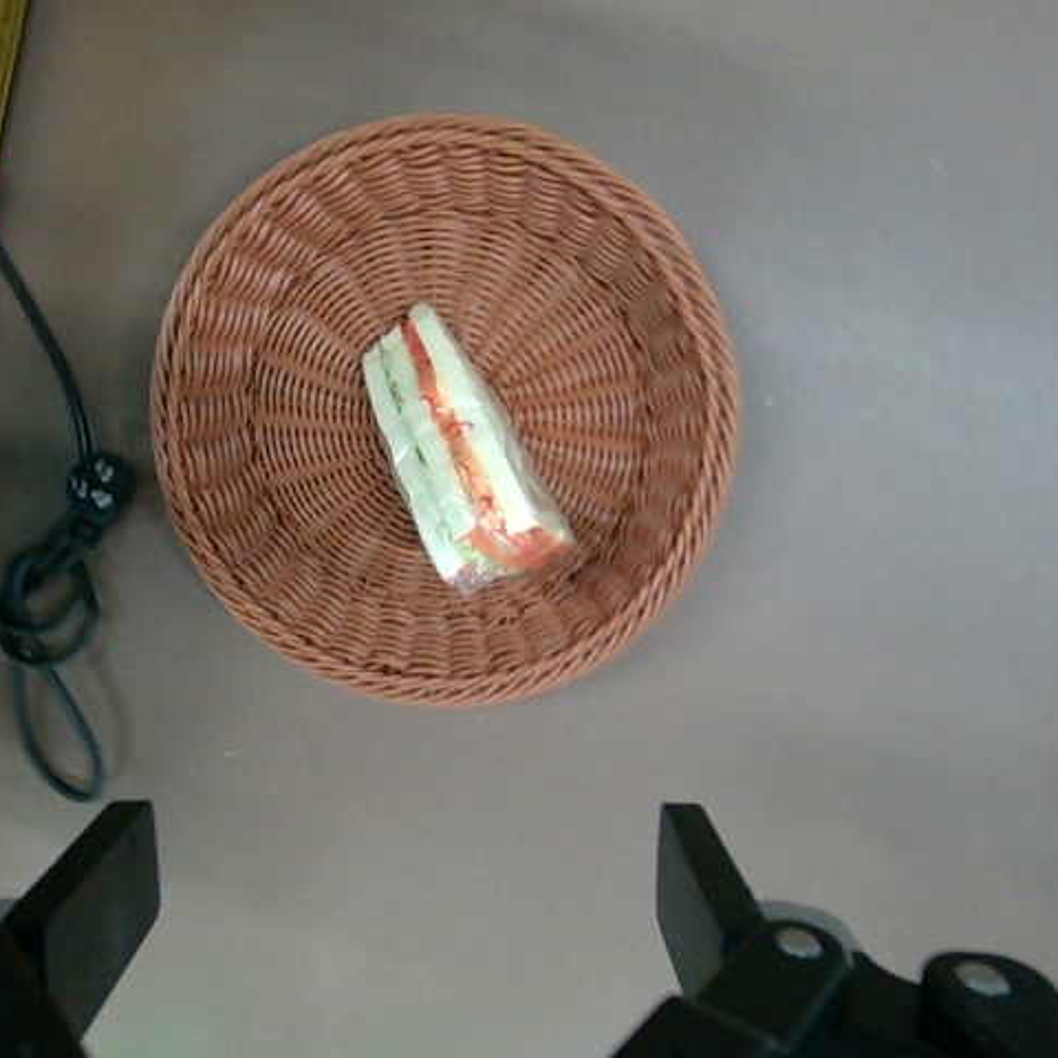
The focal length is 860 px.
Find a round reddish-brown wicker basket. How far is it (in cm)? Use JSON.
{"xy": [261, 508], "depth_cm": 47.8}
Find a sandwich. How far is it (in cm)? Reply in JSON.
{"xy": [463, 468], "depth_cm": 37.9}
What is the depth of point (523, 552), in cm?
37.3
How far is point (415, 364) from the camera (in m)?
0.42
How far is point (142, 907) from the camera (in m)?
0.14
